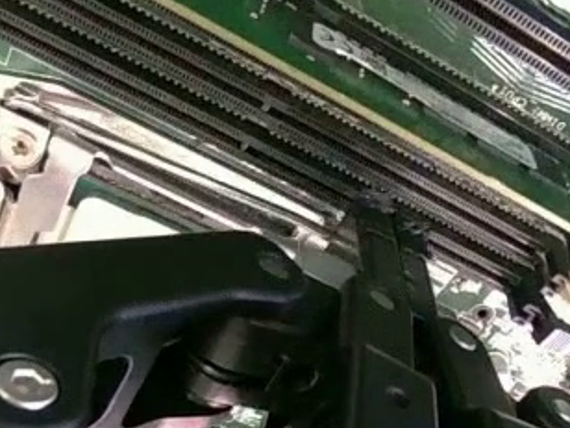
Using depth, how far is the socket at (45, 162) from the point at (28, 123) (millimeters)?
9mm.
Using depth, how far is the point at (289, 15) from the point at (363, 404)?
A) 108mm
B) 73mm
B
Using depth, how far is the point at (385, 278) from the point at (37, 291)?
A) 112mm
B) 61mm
B
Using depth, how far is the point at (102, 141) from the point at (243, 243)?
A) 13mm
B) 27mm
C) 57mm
C
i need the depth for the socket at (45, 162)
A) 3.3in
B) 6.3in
B
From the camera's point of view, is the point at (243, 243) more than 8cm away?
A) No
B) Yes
B
